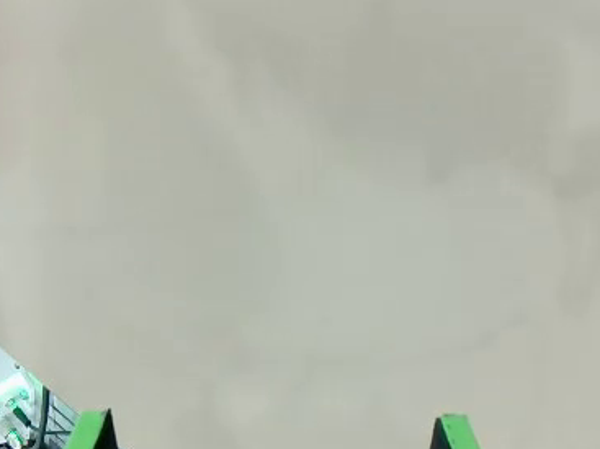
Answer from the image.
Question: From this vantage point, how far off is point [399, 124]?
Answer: The camera is 9.8 inches from point [399, 124].

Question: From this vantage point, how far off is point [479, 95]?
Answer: The camera is 8.9 inches from point [479, 95].

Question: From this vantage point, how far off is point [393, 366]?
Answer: The camera is 10.9 inches from point [393, 366].

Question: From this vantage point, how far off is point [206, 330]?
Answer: The camera is 13.6 inches from point [206, 330].

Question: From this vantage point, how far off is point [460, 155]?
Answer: The camera is 9.3 inches from point [460, 155].

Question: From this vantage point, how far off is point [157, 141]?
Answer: The camera is 13.1 inches from point [157, 141].

